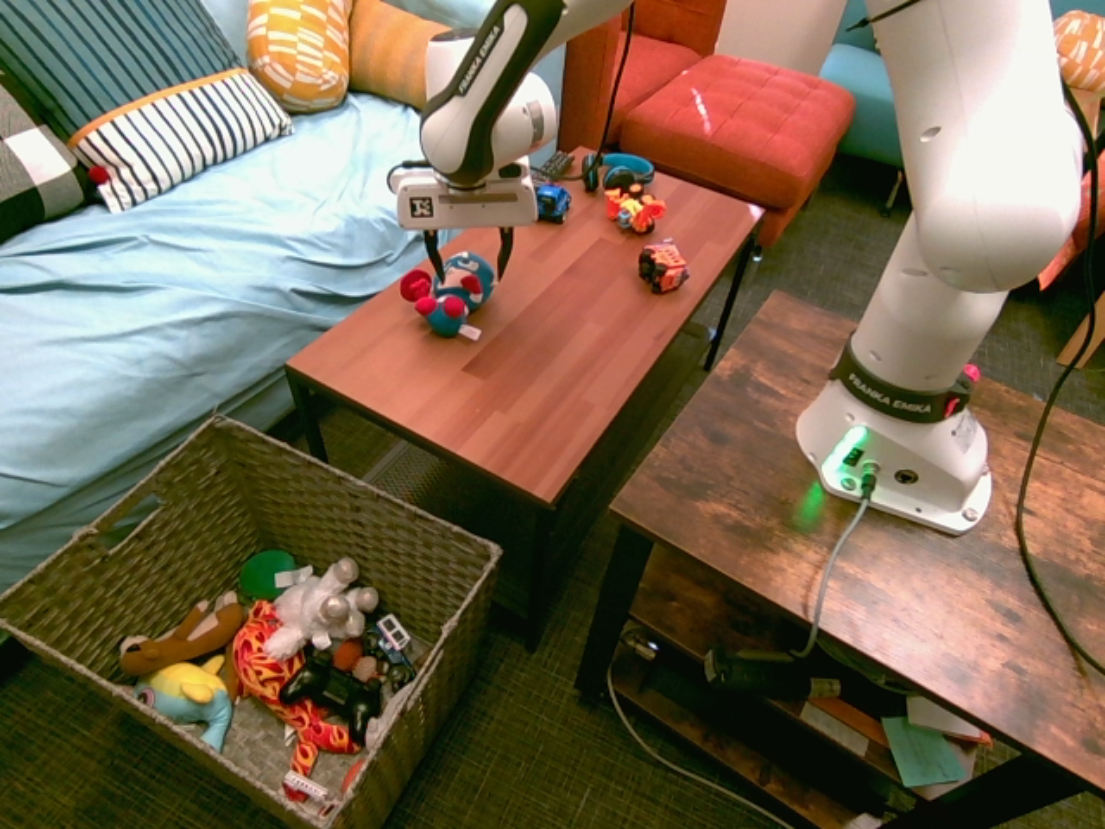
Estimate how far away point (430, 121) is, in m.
0.751
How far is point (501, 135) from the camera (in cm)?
75.7
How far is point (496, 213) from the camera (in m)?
0.966
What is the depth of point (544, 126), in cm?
81.5
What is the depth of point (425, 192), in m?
0.933
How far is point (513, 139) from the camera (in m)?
0.780
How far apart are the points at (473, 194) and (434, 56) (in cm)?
17.9
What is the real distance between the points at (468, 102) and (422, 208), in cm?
25.5
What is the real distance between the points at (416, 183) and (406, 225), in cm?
6.4
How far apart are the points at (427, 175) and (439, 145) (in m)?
0.186
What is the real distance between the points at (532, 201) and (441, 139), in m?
0.227
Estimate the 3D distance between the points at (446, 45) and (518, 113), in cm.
12.1
